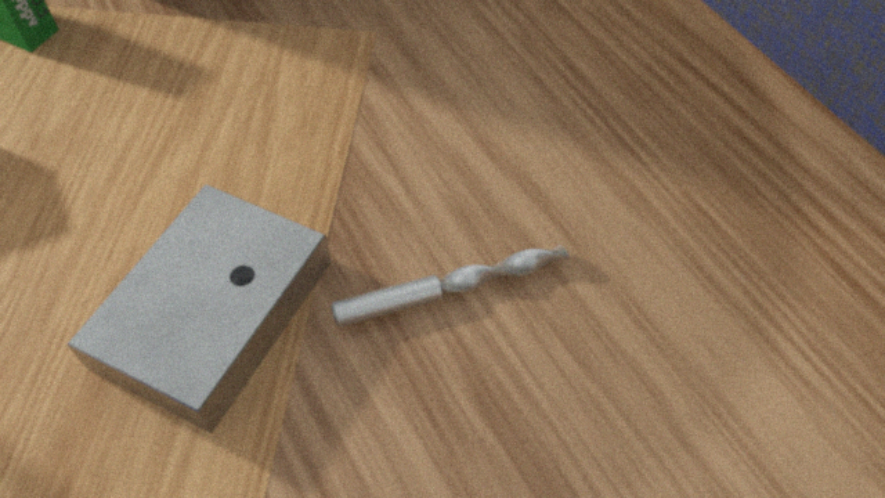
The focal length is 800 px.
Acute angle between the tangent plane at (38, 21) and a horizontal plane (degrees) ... 90
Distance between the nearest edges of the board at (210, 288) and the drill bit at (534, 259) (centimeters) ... 1
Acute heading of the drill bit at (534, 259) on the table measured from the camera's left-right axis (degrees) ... 18
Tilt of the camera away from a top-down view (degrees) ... 35
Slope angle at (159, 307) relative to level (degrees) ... 0
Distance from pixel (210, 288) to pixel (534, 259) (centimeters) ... 10
